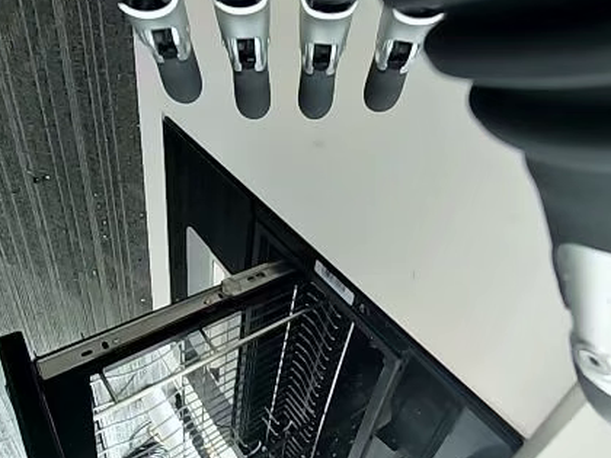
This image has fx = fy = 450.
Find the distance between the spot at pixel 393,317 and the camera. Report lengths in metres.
Approx. 0.483 meters.

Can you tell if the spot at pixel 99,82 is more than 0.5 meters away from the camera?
Yes.

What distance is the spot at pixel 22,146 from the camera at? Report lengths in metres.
Approx. 0.815 meters.

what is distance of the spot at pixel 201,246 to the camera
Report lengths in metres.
Approx. 0.843 meters.

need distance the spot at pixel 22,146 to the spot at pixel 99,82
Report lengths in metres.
Approx. 0.172 meters.

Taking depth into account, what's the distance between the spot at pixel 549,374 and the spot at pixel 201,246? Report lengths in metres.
Approx. 0.626 meters.

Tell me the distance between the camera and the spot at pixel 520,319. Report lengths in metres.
Approx. 0.359 meters.

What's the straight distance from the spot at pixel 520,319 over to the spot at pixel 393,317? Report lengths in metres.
Approx. 0.148 meters.

